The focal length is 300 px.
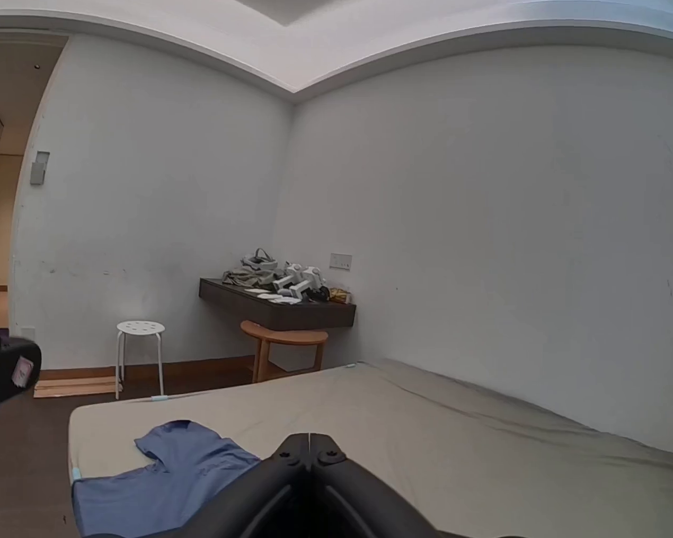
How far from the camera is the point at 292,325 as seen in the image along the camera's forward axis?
1472 millimetres

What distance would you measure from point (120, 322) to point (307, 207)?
1.54 m

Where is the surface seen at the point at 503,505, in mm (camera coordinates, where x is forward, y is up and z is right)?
(472, -518, 403)

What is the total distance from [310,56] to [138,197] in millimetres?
1598

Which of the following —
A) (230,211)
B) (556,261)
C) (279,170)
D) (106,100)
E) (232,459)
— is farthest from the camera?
(279,170)

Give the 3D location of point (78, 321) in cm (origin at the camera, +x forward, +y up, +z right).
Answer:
(139.2, -27.4, -160.3)

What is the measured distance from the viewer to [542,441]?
776 millimetres

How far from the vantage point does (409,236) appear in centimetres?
163.2

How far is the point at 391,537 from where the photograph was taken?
0.05m

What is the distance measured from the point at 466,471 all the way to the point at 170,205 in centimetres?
211.6

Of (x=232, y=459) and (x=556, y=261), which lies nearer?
(x=232, y=459)

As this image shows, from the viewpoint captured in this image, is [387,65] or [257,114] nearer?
[387,65]

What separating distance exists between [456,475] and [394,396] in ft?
1.58

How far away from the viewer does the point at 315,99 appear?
89.04 inches

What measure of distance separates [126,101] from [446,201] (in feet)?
6.76

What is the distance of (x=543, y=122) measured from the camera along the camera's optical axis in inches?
45.58

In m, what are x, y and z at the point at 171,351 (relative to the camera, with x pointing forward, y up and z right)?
(1.887, -0.570, -1.188)

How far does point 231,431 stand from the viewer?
66.4 cm

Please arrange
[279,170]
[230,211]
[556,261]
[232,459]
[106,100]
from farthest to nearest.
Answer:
1. [279,170]
2. [230,211]
3. [106,100]
4. [556,261]
5. [232,459]

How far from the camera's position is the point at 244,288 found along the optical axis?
1771mm

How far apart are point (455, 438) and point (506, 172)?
1197 millimetres

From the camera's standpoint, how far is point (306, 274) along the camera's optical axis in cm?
166.2

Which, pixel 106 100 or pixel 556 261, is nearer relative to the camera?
pixel 556 261
